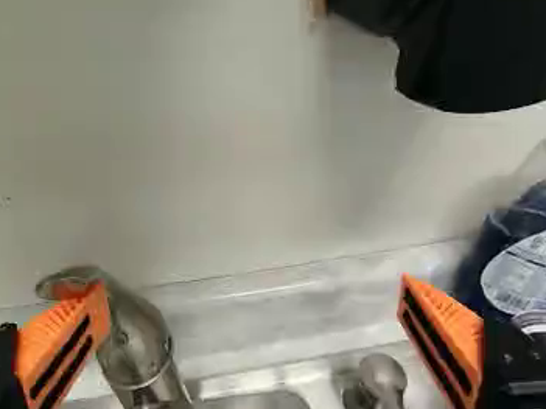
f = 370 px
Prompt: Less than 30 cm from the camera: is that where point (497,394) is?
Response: Yes

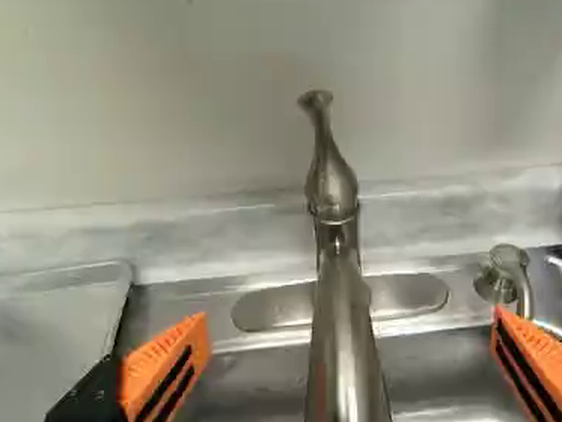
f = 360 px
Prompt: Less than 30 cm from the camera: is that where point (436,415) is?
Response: No

